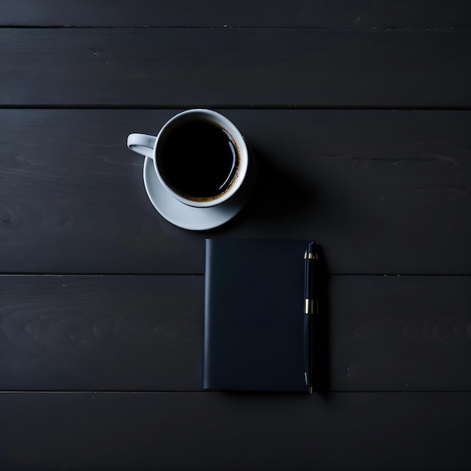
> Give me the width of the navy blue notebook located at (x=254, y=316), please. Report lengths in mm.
93 mm wide.
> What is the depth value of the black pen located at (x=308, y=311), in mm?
748 mm or so.
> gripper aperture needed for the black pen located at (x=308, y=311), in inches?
Around 0.5 in, I'd say.
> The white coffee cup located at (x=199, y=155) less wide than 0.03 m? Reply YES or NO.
NO
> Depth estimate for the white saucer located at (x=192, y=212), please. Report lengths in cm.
Estimated at 75.4 cm.
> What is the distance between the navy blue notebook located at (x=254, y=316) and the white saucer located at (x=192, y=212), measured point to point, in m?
Estimated: 0.115 m.
